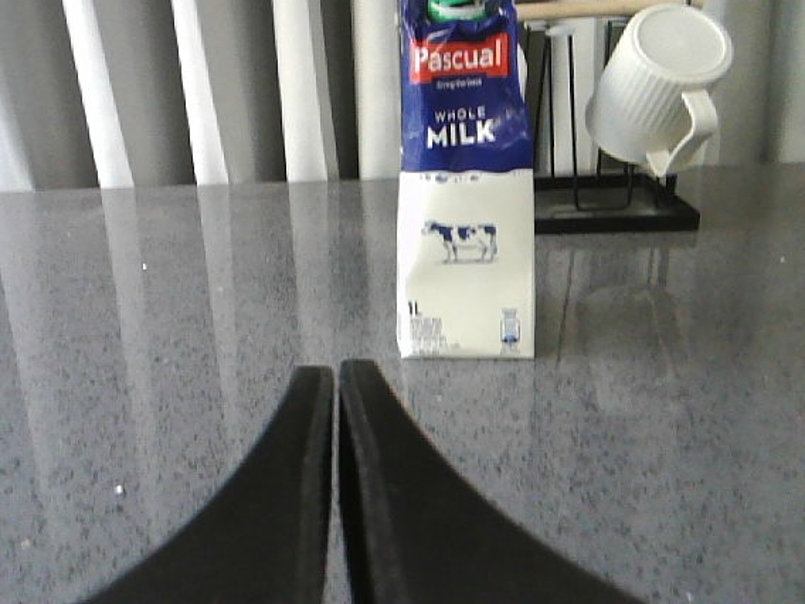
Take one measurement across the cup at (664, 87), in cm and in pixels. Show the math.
Physical size ≈ 8.2 cm
Endpoints: (610, 62), (714, 110)
Apparent size = √((714 − 610)² + (110 − 62)²) = 115 px
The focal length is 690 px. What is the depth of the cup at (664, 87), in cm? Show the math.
Depth = focal length × physical size / apparent size = 690 × 8.2 / 115 = 49.2 cm
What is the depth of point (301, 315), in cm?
46.3
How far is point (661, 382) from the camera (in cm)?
36.2
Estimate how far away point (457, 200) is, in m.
0.362
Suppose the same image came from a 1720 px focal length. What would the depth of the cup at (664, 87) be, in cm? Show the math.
Depth = focal length × physical size / apparent size = 1720 × 8.2 / 115 = 122.6 cm
